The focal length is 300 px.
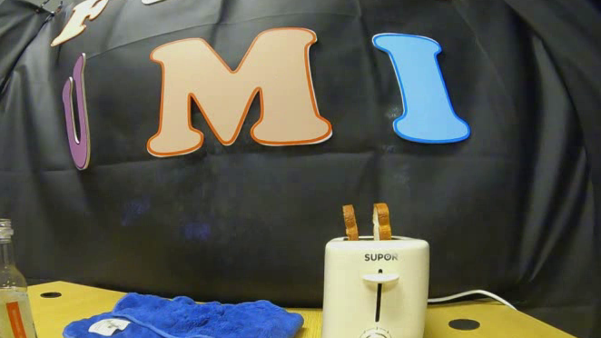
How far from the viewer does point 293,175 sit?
559mm

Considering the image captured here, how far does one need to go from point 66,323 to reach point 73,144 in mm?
487

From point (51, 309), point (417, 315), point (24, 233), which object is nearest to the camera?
point (417, 315)

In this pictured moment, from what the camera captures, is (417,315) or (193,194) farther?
(193,194)

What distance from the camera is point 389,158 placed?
55.6cm

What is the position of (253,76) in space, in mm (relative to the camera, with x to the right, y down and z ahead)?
(-91, -226, 587)

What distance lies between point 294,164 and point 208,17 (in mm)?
513

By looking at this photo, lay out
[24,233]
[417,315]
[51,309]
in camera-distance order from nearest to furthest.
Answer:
[417,315] → [51,309] → [24,233]

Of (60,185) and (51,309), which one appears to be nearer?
(51,309)

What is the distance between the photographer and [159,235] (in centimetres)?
55.5

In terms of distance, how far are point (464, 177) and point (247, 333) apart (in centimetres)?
51.0

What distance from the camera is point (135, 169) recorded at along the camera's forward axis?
56.9cm

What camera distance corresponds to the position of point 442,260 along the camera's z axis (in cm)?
51.0

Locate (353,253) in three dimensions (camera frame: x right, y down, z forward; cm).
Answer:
(6.3, 10.6, 31.4)

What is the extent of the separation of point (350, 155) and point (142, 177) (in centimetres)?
44.3

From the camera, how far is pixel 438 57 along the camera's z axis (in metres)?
0.60

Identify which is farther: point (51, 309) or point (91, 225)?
point (91, 225)

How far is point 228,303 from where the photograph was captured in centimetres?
54.8

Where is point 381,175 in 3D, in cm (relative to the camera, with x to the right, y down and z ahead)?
(15.9, 1.0, 55.3)

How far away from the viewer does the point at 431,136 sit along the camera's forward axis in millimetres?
553

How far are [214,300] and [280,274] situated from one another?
169 mm

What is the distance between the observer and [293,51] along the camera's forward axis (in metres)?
0.60

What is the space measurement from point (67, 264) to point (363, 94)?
87.1 cm
